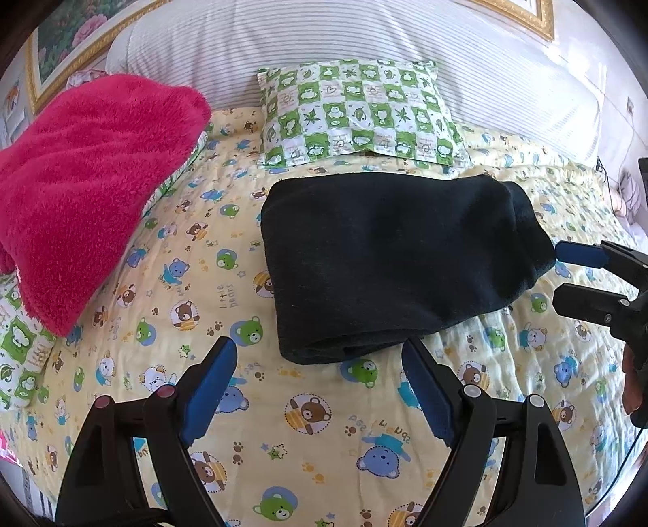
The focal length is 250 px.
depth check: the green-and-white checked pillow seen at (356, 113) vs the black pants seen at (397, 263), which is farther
the green-and-white checked pillow
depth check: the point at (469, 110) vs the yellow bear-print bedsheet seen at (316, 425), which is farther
the point at (469, 110)
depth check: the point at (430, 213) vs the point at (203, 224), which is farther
the point at (203, 224)
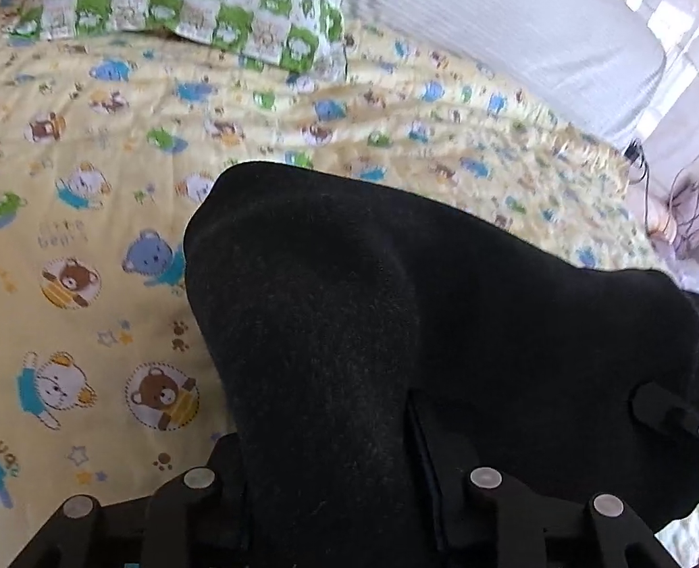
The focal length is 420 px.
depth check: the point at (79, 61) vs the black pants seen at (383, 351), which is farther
the point at (79, 61)
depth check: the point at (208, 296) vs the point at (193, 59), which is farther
the point at (193, 59)
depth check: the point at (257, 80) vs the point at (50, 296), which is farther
the point at (257, 80)
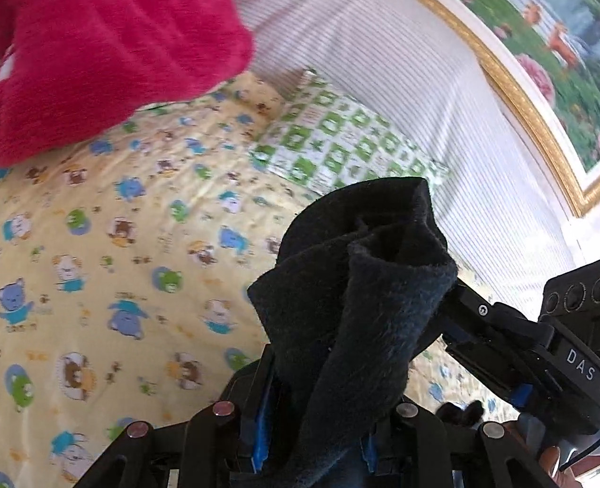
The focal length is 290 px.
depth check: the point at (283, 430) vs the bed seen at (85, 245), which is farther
the bed seen at (85, 245)
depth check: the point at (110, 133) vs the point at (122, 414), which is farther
the point at (110, 133)
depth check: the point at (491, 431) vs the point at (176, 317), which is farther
the point at (176, 317)
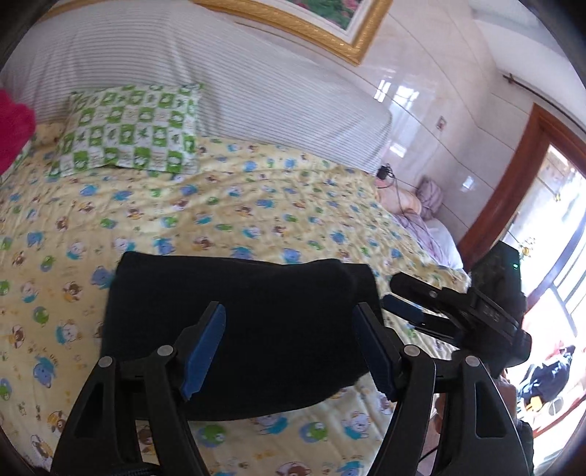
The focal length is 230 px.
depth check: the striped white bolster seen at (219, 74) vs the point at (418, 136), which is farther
the point at (418, 136)
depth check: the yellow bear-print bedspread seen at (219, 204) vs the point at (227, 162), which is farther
the point at (227, 162)
